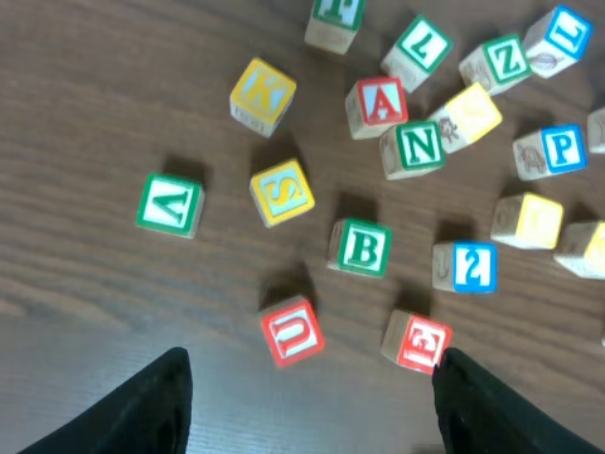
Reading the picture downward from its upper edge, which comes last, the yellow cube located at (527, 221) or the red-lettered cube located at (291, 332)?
the red-lettered cube
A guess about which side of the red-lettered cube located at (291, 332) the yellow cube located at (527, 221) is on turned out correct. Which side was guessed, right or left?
right
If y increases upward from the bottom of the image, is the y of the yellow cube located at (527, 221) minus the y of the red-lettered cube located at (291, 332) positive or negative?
positive
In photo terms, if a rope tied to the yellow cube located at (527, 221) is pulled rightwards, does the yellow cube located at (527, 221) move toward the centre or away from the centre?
away from the centre
